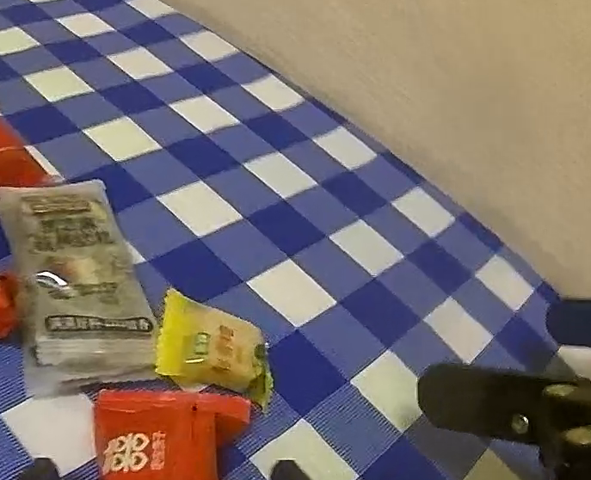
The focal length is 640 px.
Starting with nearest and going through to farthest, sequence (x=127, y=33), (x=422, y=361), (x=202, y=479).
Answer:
(x=202, y=479), (x=422, y=361), (x=127, y=33)

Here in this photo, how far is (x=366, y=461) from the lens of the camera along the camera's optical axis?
207 mm

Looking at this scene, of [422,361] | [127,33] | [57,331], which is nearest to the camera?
[57,331]

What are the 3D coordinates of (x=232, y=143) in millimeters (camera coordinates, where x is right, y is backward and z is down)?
(-30, -317, -48)

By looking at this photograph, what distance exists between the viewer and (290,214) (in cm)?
29.0

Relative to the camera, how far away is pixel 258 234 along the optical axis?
0.897 ft

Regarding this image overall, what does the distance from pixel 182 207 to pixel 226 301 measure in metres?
0.052

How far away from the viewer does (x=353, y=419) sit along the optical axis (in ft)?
0.716

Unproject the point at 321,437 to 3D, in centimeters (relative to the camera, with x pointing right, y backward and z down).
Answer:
(1.0, -20.8, 6.5)

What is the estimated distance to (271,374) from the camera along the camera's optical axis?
0.220m

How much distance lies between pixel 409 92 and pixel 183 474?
257 mm

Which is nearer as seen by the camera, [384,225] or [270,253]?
[270,253]

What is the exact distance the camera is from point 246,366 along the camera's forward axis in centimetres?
20.2

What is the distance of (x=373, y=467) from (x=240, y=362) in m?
0.059

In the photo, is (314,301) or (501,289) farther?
(501,289)

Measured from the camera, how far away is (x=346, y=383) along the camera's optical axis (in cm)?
22.9

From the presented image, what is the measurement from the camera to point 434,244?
314mm

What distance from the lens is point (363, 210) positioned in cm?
31.4

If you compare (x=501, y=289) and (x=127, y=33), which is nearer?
(x=501, y=289)

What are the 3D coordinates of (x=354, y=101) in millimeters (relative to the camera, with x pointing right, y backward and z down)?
(36, -369, -81)

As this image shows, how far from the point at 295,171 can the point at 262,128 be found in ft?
0.119

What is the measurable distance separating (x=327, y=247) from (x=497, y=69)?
0.434 feet

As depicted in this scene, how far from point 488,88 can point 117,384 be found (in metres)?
0.238
